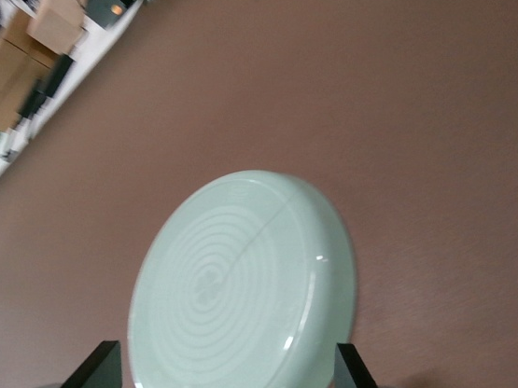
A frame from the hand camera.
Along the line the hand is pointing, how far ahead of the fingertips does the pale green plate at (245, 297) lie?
40 millimetres
